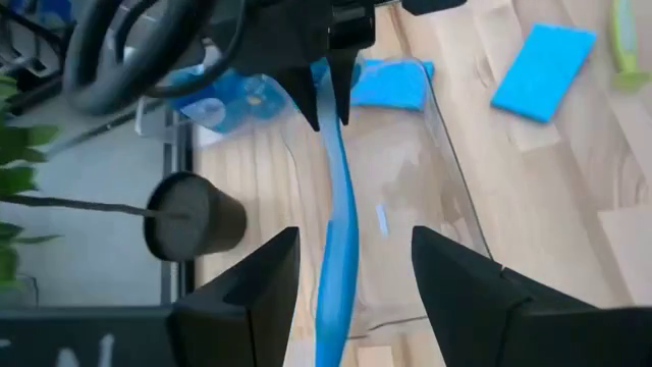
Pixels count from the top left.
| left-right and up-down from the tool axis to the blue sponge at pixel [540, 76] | Right by 22 cm, up by 5 cm |
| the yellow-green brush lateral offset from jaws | Right by 29 cm |
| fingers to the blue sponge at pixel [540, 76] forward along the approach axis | 28 cm |
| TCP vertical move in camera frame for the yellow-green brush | Up |
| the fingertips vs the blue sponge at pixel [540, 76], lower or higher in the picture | Lower |
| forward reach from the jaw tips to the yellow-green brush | 25 cm |
